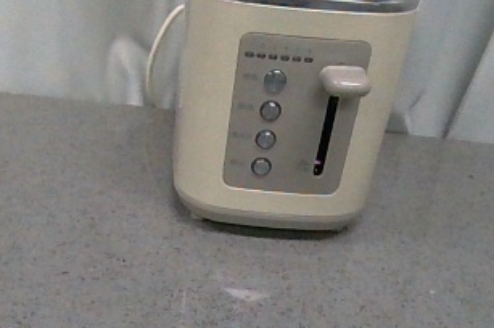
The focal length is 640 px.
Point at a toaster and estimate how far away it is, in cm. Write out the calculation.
Position in the image: (300, 23)
Edge pixels: (181, 73), (392, 92)
Size in pixels = sqrt((392 - 181)^2 + (92 - 73)^2) = 212 px
Physical size ≈ 14.5 cm
Distance = focal length * physical size / size in pixels = 640 * 14.5 / 212 = 43.8 cm
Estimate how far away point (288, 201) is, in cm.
47.2
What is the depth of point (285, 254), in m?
0.484
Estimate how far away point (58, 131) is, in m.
0.664
